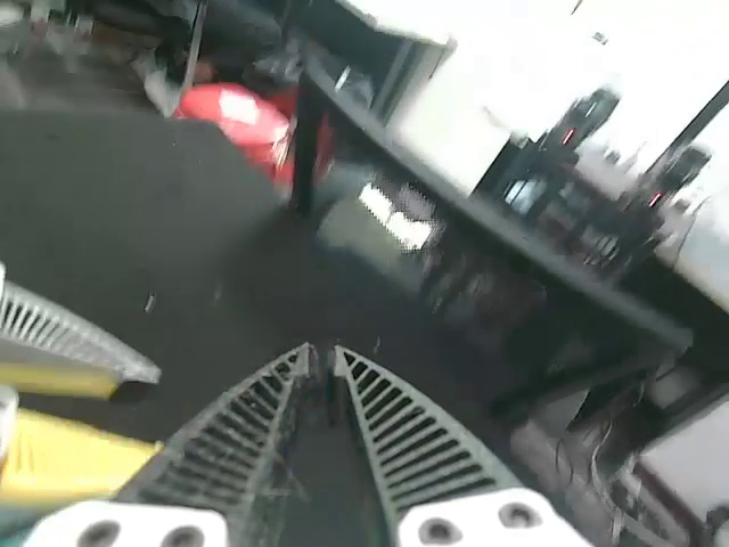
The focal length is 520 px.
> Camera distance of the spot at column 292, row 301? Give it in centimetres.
About 55.4 cm.
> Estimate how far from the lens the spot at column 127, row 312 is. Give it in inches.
About 18.1 in.
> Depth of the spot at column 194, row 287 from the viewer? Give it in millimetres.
About 512 mm.
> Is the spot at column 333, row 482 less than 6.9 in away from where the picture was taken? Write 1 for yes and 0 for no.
0
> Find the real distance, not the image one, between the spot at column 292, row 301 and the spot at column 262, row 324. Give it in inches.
About 2.0 in.
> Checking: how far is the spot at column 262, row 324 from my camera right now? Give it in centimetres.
About 51.5 cm.
